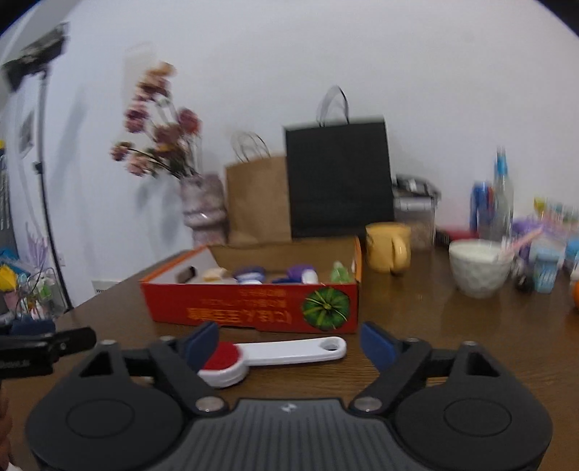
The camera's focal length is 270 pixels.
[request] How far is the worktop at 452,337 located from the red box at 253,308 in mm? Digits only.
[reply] 254
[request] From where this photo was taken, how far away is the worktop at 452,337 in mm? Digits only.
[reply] 276
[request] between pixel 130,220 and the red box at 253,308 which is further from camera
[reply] pixel 130,220
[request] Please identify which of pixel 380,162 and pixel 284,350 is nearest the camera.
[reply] pixel 284,350
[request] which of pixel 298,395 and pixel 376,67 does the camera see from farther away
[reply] pixel 376,67
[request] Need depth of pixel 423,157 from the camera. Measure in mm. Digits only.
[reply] 623
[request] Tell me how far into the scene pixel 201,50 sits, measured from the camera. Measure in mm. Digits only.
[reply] 669
